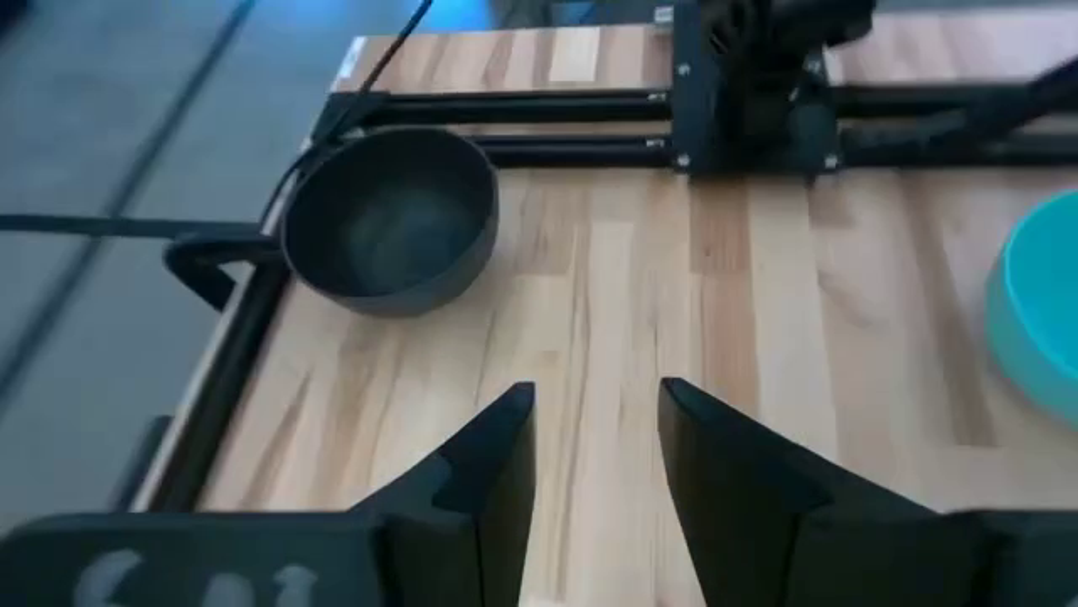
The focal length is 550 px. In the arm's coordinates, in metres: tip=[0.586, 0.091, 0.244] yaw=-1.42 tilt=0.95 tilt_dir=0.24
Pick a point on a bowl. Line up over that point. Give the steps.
Bowl: at (1038, 353)
Spot straight below the gripper: (616, 579)
Error right in the image ≈ 0.214 m
Error up in the image ≈ 0.086 m
Image right, in the arm's axes = (cos(yaw), sin(yaw)) = (cos(-1.42), sin(-1.42)) = (0.150, -0.989)
Image up, in the arm's axes = (-sin(yaw), cos(yaw)) = (0.989, 0.150)
Move = error right × image right + error up × image up = 0.214 × (0.150, -0.989) + 0.086 × (0.989, 0.150) = (0.117, -0.199) m
Target = tip + move = (0.586, 0.091) + (0.117, -0.199) = (0.703, -0.108) m
Distance to move = √(0.117² + (-0.199)²) = 0.231 m
Already lined up (within 0.02 m)? 0.231 ≥ 0.02, so no
